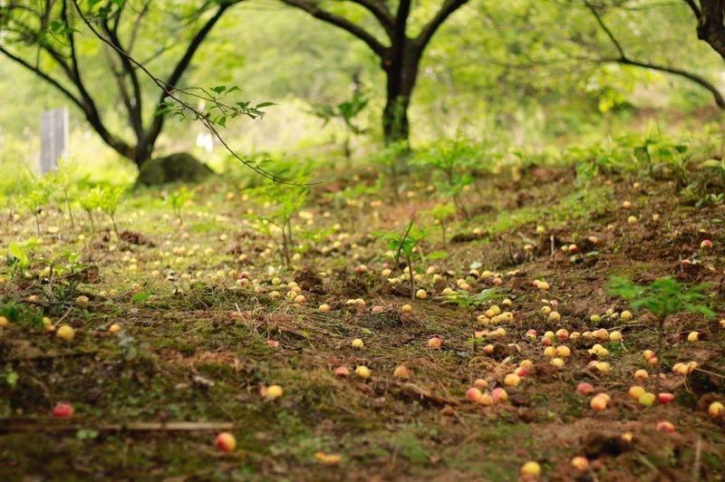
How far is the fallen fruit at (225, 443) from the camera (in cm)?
207.0
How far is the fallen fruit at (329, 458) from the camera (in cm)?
207.0
